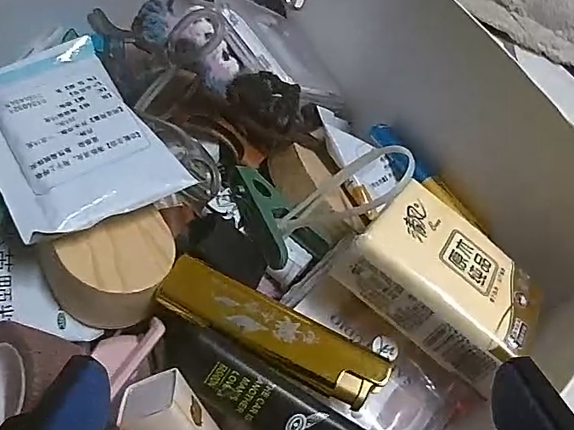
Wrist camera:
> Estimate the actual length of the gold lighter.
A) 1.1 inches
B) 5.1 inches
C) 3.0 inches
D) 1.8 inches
C) 3.0 inches
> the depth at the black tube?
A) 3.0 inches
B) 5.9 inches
B) 5.9 inches
